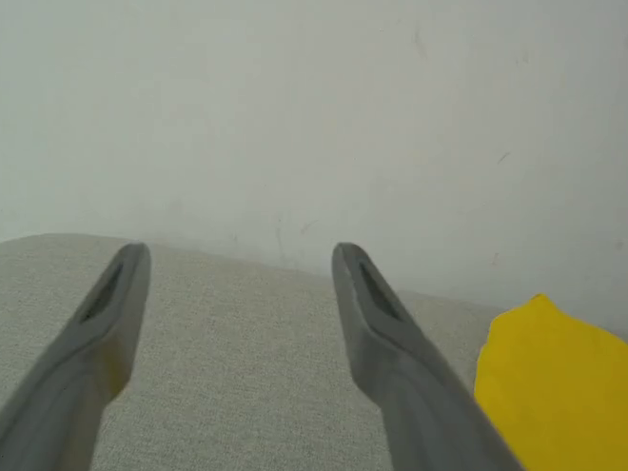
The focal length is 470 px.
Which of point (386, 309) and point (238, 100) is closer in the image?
point (386, 309)

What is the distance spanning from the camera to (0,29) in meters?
0.509

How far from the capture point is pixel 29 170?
0.596 m

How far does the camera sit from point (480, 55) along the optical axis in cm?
48.7

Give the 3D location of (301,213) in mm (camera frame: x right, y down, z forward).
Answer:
(-17, -27, 590)

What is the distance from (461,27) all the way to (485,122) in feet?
0.340

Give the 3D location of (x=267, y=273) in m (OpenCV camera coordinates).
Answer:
(-0.046, 0.038, 0.467)

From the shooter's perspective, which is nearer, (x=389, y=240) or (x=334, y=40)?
(x=334, y=40)

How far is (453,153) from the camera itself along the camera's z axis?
0.537 meters

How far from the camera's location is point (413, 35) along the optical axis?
19.01 inches

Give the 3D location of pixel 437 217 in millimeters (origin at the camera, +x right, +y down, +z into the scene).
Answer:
(142, -22, 574)

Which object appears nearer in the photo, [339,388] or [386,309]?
[386,309]

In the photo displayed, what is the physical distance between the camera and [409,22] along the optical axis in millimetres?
478

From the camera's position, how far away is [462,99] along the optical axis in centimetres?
50.8

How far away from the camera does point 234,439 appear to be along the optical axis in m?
0.273

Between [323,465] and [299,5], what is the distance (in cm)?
42.2

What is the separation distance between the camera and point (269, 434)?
27.9 centimetres

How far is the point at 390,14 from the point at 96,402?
0.488 meters

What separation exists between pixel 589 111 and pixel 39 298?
553 millimetres

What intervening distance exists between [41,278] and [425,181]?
41.2 cm

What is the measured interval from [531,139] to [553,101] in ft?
0.143

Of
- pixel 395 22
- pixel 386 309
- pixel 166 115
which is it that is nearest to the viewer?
pixel 386 309

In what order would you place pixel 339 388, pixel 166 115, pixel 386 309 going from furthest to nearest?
pixel 166 115 > pixel 339 388 > pixel 386 309
